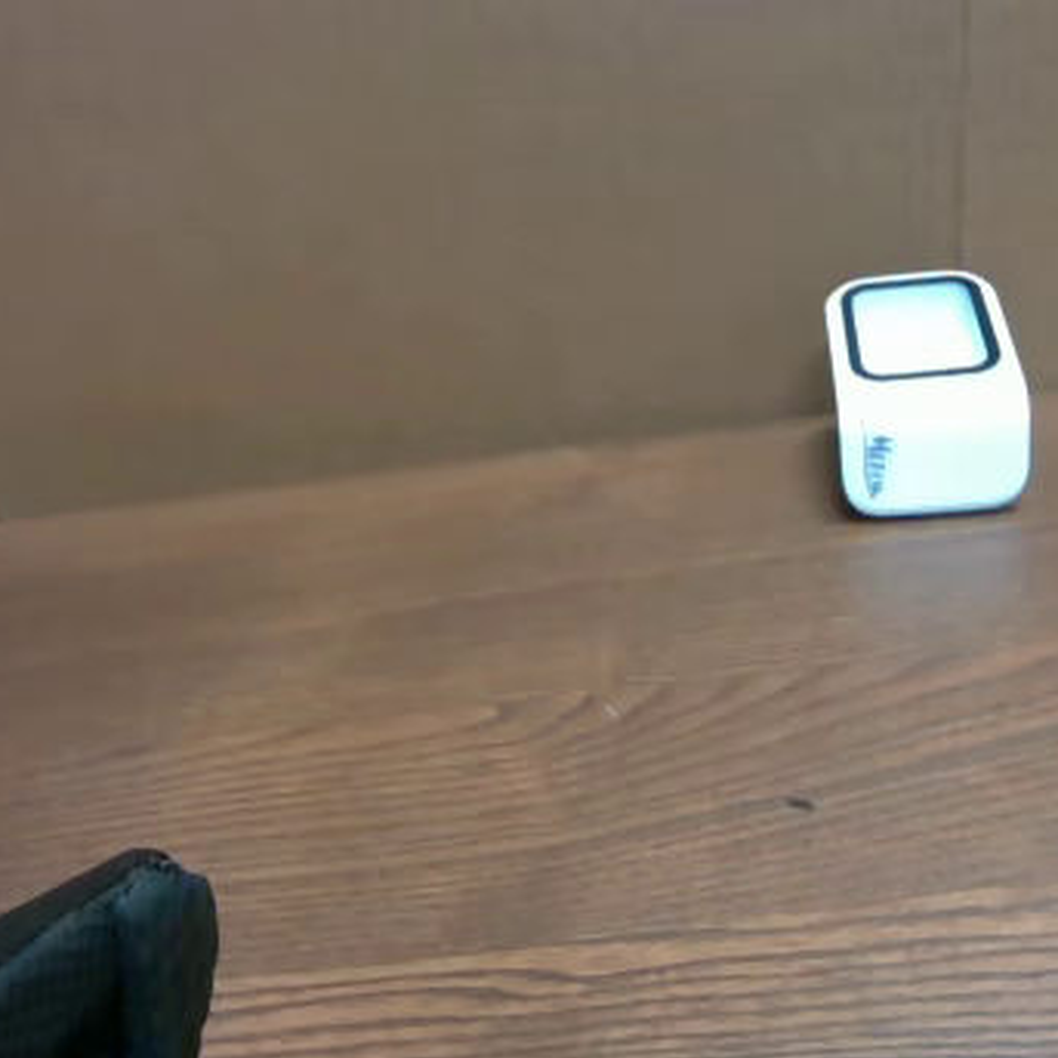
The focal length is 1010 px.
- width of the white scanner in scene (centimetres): 8.8
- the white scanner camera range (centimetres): 47.4
